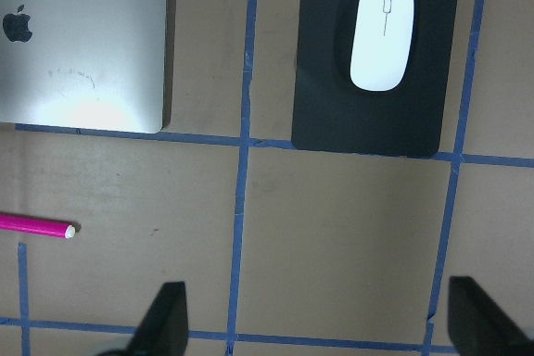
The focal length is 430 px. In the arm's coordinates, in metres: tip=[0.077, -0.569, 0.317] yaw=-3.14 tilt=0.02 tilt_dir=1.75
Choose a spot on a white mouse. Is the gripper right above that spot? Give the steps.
White mouse: pixel (387, 3)
Going straight down, the gripper lands at: (293, 152)
Offset right in the picture ≈ 0.096 m
Offset up in the picture ≈ 0.156 m
Picture right, in the arm's axes = (cos(yaw), sin(yaw)) = (cos(-3.14), sin(-3.14)) = (-1.000, -0.002)
Picture up, in the arm's axes = (-sin(yaw), cos(yaw)) = (0.002, -1.000)
Move = offset right · picture right + offset up · picture up = 0.096 · (-1.000, -0.002) + 0.156 · (0.002, -1.000) = (-0.096, -0.156) m
Target = tip + move = (0.077, -0.569) + (-0.096, -0.156) = (-0.019, -0.725) m
Distance to move = √((-0.096)² + (-0.156)²) = 0.183 m
Lined up (within 0.02 m)? 0.183 ≥ 0.02, so no
